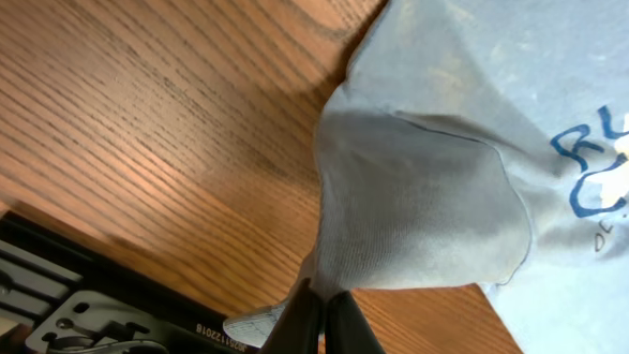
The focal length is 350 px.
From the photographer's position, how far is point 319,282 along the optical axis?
88 mm

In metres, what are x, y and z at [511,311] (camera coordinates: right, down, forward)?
(0.177, 0.121, 0.306)

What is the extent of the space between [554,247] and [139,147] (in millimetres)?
291

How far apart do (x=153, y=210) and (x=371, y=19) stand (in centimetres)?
16.3

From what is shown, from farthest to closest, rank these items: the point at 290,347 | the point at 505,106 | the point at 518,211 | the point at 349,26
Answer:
the point at 518,211 → the point at 505,106 → the point at 349,26 → the point at 290,347

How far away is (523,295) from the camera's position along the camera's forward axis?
0.296 meters

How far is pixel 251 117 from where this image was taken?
0.611 ft

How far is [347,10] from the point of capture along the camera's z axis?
163 mm

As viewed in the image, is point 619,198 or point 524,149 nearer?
point 524,149

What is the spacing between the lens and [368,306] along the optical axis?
0.945 feet

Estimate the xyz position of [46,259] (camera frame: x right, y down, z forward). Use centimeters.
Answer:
(-15.1, 4.6, 20.0)

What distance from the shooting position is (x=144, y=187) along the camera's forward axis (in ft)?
0.663

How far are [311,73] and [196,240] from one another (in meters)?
0.131

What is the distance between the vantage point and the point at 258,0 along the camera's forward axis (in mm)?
156

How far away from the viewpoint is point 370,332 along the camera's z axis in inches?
2.59

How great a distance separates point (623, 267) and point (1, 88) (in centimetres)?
44.1

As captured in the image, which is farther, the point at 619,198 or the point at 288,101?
the point at 619,198

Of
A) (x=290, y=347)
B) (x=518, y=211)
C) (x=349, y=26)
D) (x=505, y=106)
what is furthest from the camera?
(x=518, y=211)

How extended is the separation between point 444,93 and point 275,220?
0.128 metres

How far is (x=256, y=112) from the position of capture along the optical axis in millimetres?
185

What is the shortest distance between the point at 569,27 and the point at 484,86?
0.166ft

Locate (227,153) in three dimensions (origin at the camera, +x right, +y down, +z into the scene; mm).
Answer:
(-49, -13, 197)

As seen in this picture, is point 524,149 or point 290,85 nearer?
point 290,85
